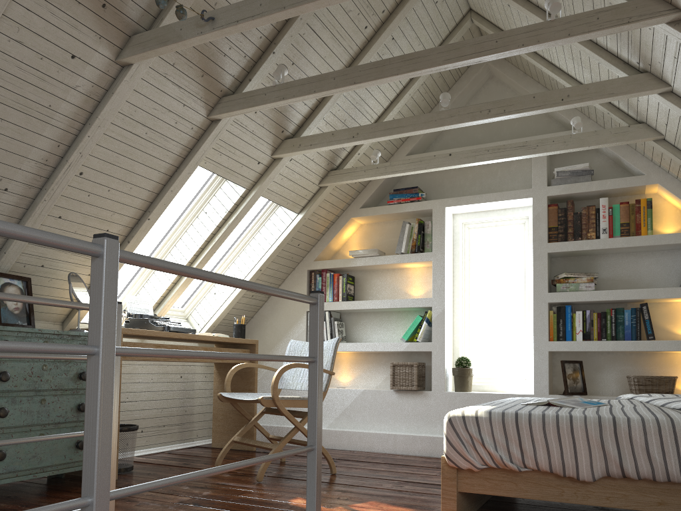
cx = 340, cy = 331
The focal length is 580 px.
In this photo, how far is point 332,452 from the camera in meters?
4.24

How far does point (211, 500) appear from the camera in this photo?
8.65 feet

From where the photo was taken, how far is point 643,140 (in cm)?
321

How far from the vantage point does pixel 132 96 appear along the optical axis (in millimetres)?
2629

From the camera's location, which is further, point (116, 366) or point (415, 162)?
point (415, 162)

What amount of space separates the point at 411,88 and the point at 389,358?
1.94 metres

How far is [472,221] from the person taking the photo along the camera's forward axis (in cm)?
440

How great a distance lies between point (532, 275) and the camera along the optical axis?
4.11 m

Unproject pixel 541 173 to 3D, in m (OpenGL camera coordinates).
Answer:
(1.35, 1.06, -3.93)

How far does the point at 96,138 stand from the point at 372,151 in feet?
6.88

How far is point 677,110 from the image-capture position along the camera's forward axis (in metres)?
2.67

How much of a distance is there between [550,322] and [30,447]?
3.11 metres

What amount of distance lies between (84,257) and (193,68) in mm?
1169

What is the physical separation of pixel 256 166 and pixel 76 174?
1.09 metres

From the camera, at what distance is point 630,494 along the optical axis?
78.0 inches

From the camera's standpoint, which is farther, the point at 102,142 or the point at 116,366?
the point at 102,142

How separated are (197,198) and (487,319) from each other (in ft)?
7.39

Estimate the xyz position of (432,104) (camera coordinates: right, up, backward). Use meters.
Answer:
(0.67, 1.65, -4.25)

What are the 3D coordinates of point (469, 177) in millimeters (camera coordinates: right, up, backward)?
(963, 1142, -4353)

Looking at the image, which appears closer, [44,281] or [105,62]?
[105,62]

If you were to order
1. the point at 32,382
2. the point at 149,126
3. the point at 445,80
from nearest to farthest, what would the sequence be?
the point at 32,382
the point at 149,126
the point at 445,80

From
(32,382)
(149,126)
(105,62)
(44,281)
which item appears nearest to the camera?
(105,62)

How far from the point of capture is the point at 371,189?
4.48 meters
